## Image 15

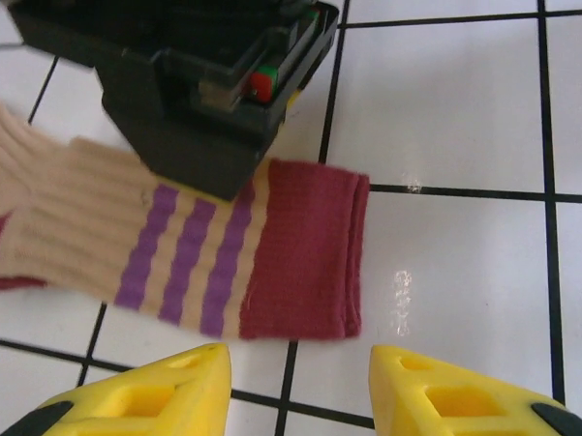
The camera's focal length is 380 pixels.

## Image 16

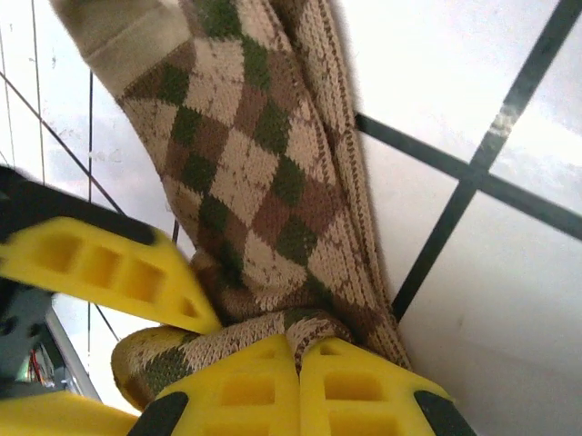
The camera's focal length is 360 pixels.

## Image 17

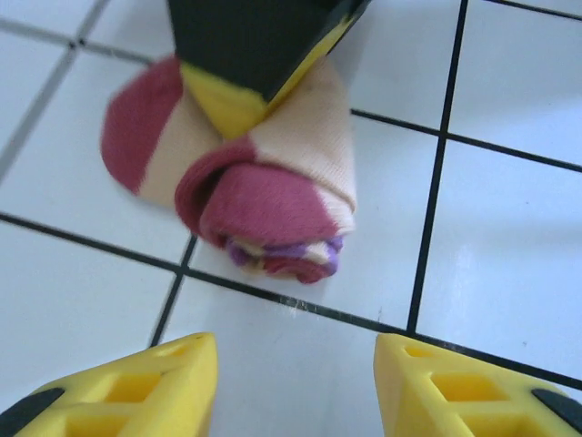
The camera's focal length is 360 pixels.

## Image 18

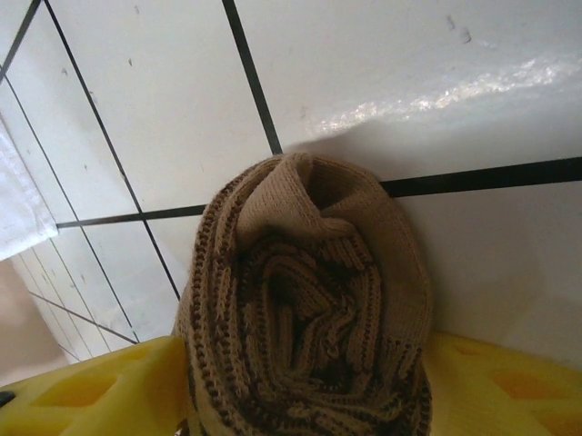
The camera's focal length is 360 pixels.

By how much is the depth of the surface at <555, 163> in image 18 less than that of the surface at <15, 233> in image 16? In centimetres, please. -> 3.4 cm
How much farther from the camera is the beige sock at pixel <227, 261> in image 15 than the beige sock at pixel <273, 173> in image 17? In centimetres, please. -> 7.4 cm
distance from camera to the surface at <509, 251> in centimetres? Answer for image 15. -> about 15.6 cm
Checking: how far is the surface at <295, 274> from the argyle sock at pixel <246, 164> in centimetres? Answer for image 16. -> about 3.6 cm
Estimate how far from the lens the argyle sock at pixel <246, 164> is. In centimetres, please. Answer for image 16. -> about 10.7 cm
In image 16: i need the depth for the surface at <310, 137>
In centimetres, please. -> about 8.9 cm
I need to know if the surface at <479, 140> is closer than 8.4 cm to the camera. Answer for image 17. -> no
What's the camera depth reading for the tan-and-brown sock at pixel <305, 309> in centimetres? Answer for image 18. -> about 8.8 cm
